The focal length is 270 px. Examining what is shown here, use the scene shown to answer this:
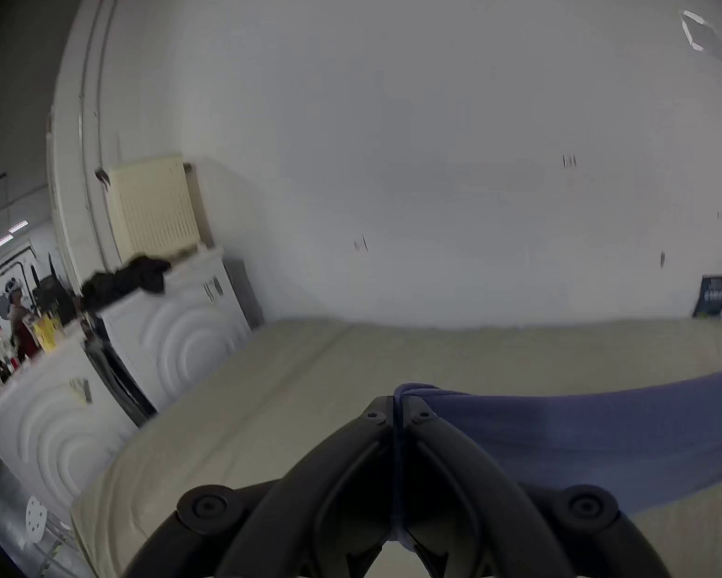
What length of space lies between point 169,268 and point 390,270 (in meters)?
0.81

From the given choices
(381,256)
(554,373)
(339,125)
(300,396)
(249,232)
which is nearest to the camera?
(554,373)

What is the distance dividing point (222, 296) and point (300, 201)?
0.53 meters

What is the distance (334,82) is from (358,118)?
0.15 m

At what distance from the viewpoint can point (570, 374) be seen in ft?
1.30

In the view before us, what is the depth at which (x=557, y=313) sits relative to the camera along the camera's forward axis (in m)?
0.65

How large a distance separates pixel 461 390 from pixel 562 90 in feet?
2.51

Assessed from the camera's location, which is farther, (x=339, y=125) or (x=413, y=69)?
(x=339, y=125)

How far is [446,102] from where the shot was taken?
557mm

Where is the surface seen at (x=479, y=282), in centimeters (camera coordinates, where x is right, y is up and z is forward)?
(36.3, 1.8, 76.2)

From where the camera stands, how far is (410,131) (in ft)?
2.09

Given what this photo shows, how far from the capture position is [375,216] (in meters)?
0.81

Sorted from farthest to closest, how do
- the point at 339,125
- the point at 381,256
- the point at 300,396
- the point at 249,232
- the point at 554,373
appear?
1. the point at 249,232
2. the point at 381,256
3. the point at 339,125
4. the point at 300,396
5. the point at 554,373

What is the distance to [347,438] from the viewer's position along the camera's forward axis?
0.08 meters

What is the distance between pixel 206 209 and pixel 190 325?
0.61 metres

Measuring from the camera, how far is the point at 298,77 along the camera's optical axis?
672mm

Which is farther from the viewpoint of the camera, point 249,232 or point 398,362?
point 249,232

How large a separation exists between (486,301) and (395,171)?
0.49 meters

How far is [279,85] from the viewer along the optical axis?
709 millimetres

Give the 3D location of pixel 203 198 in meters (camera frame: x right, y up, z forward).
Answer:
(-0.796, 0.437, 1.135)

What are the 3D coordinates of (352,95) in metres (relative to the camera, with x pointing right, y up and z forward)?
(-0.042, 0.564, 0.646)

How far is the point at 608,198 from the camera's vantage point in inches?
18.60

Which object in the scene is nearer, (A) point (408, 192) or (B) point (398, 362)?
(B) point (398, 362)
